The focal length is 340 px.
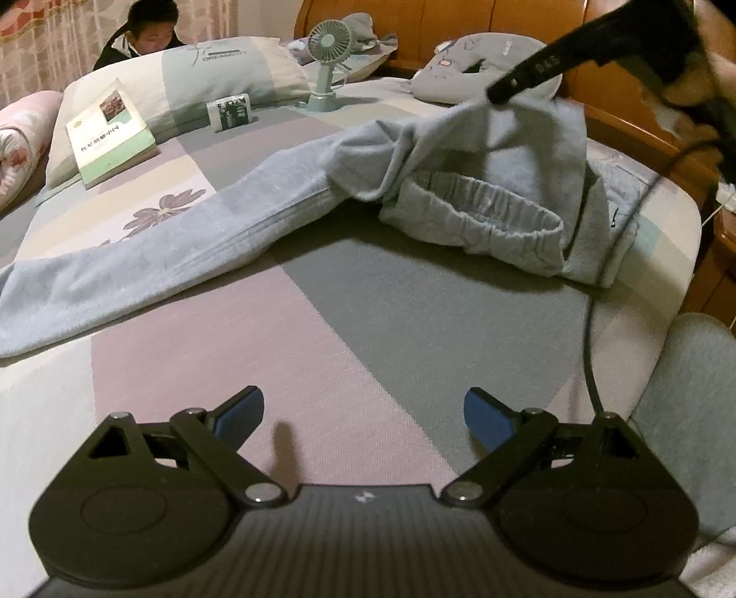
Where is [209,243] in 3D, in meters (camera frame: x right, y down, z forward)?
(-0.127, -0.055, 0.260)

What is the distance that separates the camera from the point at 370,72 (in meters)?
0.93

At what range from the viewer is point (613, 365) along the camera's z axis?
188mm

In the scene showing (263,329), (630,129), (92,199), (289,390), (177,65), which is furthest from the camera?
(177,65)

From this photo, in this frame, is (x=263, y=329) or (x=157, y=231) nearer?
(x=263, y=329)

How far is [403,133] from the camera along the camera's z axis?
0.23 m

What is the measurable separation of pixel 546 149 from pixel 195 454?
0.28m

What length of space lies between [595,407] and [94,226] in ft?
1.84

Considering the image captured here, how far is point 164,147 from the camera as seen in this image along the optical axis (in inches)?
21.75

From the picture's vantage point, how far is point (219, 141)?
51.4cm

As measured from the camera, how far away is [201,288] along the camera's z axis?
24.8 cm

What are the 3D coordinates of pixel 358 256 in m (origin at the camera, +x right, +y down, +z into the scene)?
(-0.004, -0.042, 0.266)

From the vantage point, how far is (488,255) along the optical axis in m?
0.27

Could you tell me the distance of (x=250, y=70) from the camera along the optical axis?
602mm

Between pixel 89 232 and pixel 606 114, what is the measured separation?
3.118 ft

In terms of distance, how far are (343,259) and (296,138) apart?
337 millimetres

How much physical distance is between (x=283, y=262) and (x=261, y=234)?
0.093ft

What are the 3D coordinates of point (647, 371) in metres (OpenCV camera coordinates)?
(0.204, 0.044, 0.180)

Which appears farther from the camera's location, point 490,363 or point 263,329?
point 263,329

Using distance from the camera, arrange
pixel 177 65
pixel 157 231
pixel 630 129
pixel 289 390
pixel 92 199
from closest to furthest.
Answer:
pixel 289 390, pixel 157 231, pixel 92 199, pixel 630 129, pixel 177 65

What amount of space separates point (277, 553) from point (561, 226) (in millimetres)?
246

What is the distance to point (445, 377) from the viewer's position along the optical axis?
19.0cm

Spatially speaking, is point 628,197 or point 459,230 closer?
point 459,230
